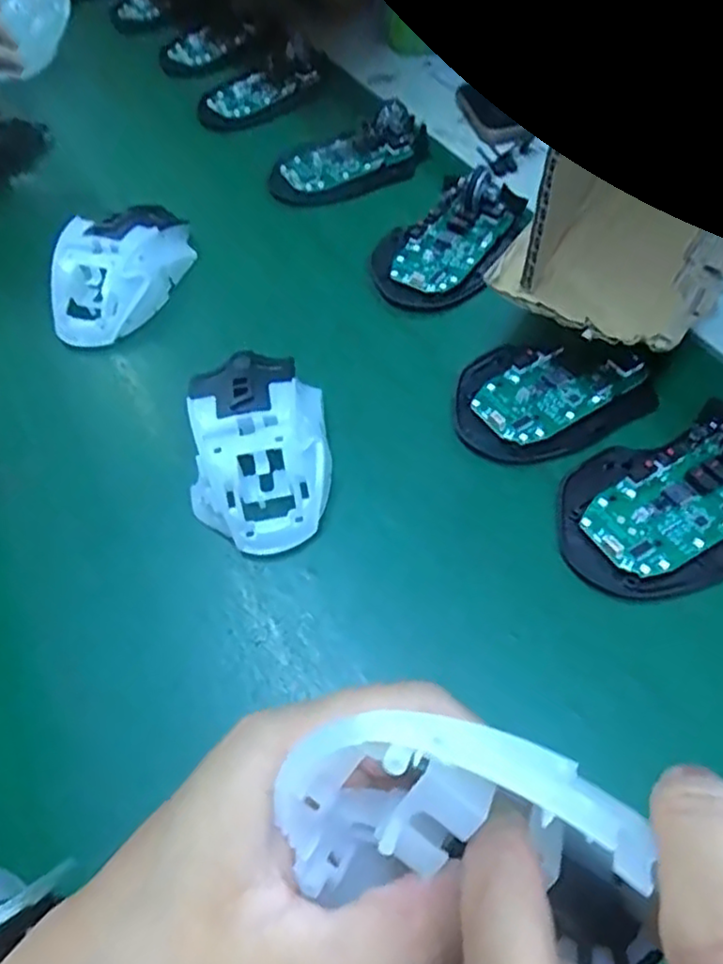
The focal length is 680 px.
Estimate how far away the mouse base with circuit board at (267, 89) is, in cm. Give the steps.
Endpoints: (206, 128), (318, 54)
True size: about 10.5 cm
Apparent size = sqrt((318 - 206)^2 + (128 - 54)^2) = 134 px
Depth = focal length * true size / apparent size = 680 * 10.5 / 134 = 53.3 cm
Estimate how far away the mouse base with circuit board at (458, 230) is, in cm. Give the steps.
Endpoints: (387, 303), (519, 196)
True size: about 10.2 cm
Apparent size = sqrt((519 - 387)^2 + (303 - 196)^2) = 170 px
Depth = focal length * true size / apparent size = 680 * 10.2 / 170 = 40.8 cm
